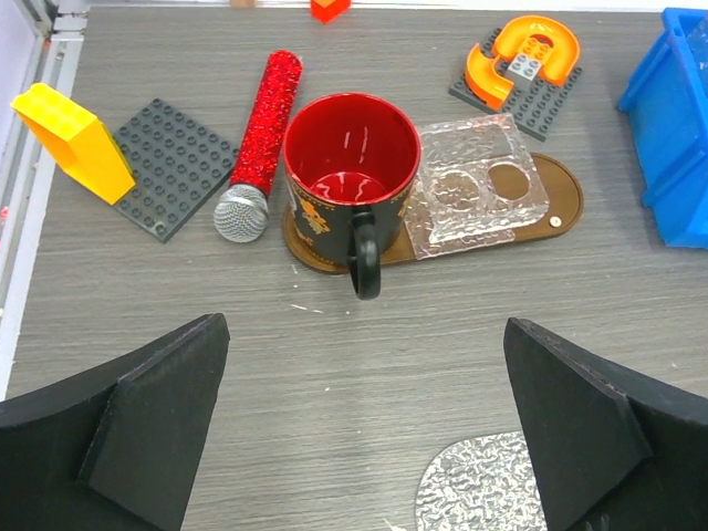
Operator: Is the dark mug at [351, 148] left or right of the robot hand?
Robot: left
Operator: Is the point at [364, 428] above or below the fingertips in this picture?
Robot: below
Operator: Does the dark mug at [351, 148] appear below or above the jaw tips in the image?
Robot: above
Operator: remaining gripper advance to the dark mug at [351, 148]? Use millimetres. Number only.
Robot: 274
